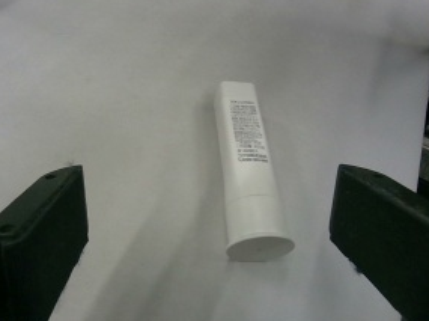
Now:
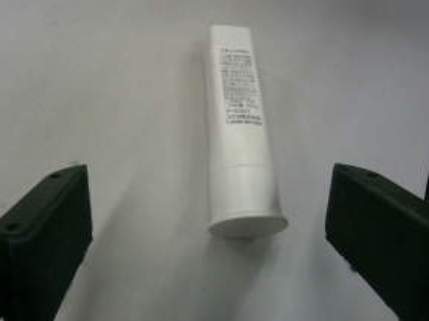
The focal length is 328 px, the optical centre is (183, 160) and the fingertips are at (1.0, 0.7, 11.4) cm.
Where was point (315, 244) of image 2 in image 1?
[319, 265]
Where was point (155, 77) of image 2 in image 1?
[173, 124]
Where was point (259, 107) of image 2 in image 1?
[265, 148]
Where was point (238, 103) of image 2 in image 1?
[247, 144]
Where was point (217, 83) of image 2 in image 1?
[228, 128]
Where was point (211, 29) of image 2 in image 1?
[221, 84]
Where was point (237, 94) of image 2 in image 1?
[245, 137]
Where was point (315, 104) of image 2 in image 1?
[311, 146]
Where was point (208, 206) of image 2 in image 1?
[225, 232]
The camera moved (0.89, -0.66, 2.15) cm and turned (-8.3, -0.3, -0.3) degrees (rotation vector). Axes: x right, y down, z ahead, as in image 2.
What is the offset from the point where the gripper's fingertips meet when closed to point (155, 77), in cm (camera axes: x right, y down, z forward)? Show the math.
In image 1: (173, 124)
Lens distortion: small
With the camera's turn undone = (173, 124) rotated by (8.3, 0.3, 0.3) degrees = (175, 75)
Shift in x = 175 - 155 = 20 px
Pixels from centre = 175 - 183 = -8 px
Depth = (focal length × move right - pixels from centre × move ahead) / shift = (328 × 0.89 - (-8) × 2.15) / 20 = (291.92 - (-17.2)) / 20 = 309.12 / 20 = 15.5 cm
Right of the camera = (x - centre x) × depth / focal length = (155 - 183) × 15.5 / 328 = -1.3 cm
Down from the camera = (y - centre y) × depth / focal length = (77 - 160) × 15.5 / 328 = -3.9 cm
Offset = (right, down, depth) - fingertips = (-1.3, -3.9, 15.5) - (1.0, 0.7, 11.4) = (-2.3, -4.6, 4.1) cm
Would closing now pinch that exact spot? no
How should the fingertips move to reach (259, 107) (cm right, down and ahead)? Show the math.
In image 1: (265, 148)
Lens distortion: small
With the camera's turn undone = (265, 148) rotated by (8.3, 0.3, 0.3) degrees = (268, 100)
Shift in x = 268 - 259 = 9 px, too small to triangulate
Depth by eye ≈ 12.3 cm
Right of the camera = (x - centre x) × depth / focal length = (259 - 183) × 12.3 / 328 = 2.9 cm
Down from the camera = (y - centre y) × depth / focal length = (107 - 160) × 12.3 / 328 = -2.0 cm
Offset = (right, down, depth) - fingertips = (2.9, -2.0, 12.3) - (1.0, 0.7, 11.4) = (1.9, -2.7, 0.9) cm
Would closing now pinch that exact spot? no
